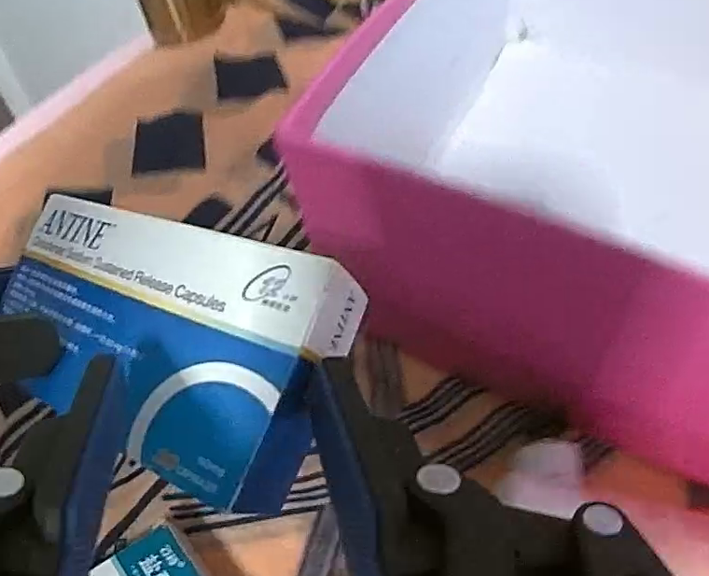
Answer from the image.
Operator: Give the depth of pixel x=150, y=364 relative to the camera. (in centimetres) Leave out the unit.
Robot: 12.5
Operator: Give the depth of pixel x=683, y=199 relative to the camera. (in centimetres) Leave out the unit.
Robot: 25.5
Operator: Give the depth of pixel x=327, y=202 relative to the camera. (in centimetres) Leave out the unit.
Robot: 18.1
